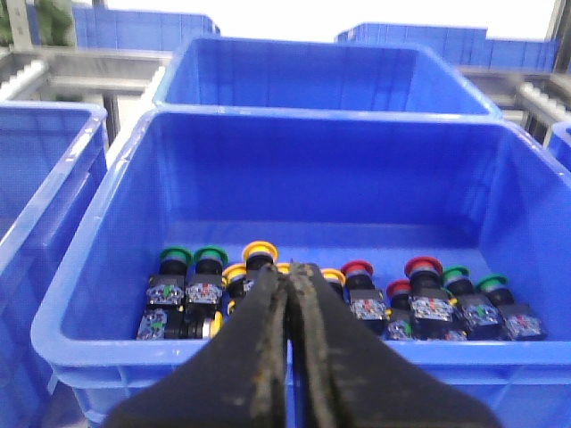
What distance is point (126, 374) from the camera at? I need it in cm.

That's 24.7 cm.

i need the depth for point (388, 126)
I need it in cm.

Maybe 50.8 cm.

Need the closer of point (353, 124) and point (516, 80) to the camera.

It's point (353, 124).

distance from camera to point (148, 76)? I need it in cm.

Its depth is about 108.4 cm.

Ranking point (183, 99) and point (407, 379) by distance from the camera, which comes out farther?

Point (183, 99) is further away.

